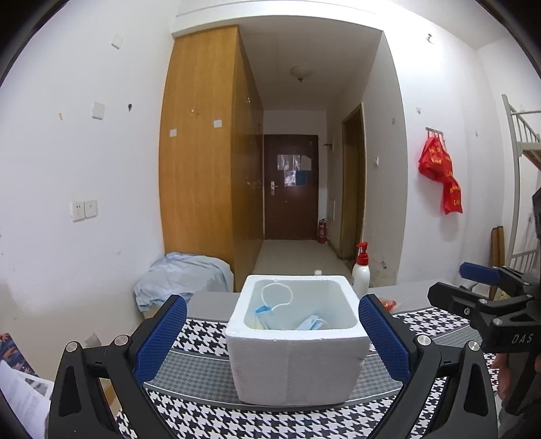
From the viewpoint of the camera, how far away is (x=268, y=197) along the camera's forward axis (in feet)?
12.851

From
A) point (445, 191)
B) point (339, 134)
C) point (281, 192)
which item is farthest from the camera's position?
point (281, 192)

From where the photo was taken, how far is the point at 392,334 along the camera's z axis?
72 millimetres

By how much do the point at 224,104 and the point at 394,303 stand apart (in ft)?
5.030

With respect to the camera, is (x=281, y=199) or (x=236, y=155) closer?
(x=236, y=155)

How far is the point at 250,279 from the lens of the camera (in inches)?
14.34

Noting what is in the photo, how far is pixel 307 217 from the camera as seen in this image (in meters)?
3.970

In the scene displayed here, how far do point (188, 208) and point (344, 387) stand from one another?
4.867 ft

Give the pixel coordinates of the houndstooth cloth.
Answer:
(210, 422)

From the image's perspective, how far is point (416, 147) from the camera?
1.159 meters

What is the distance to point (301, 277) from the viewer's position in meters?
0.367

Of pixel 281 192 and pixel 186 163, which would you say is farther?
pixel 281 192

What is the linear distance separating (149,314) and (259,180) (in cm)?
269.0

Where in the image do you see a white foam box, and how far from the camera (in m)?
(294, 361), 0.214 m

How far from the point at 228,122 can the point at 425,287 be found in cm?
149.0

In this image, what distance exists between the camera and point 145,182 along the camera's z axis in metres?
1.231

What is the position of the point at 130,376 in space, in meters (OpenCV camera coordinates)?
(-0.049, 0.048, 0.046)

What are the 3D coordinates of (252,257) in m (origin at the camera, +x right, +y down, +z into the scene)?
(-0.244, 0.276, 2.497)

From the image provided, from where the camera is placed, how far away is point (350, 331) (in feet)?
0.700
